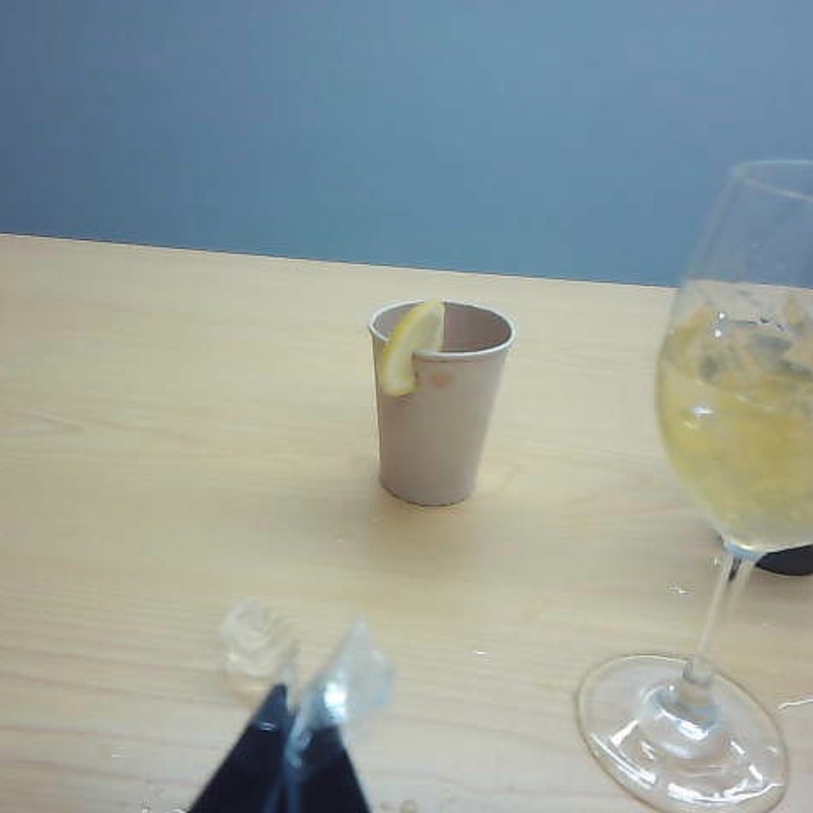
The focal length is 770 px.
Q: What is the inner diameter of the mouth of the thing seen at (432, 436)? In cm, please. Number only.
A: 6.8
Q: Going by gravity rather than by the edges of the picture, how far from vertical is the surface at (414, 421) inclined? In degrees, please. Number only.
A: 9
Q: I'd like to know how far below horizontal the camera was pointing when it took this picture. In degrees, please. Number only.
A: 27
